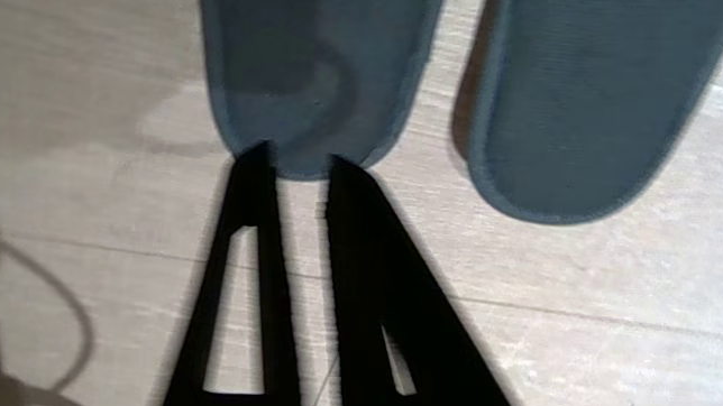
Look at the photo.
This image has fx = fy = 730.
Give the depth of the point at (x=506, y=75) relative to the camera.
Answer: 26.8 cm
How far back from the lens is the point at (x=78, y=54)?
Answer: 25.7 cm
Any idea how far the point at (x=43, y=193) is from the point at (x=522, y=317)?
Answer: 25.2 cm
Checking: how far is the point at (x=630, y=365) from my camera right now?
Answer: 44.2 cm
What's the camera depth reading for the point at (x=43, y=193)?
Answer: 30.1 cm
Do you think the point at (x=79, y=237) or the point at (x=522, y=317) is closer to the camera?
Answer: The point at (x=79, y=237)
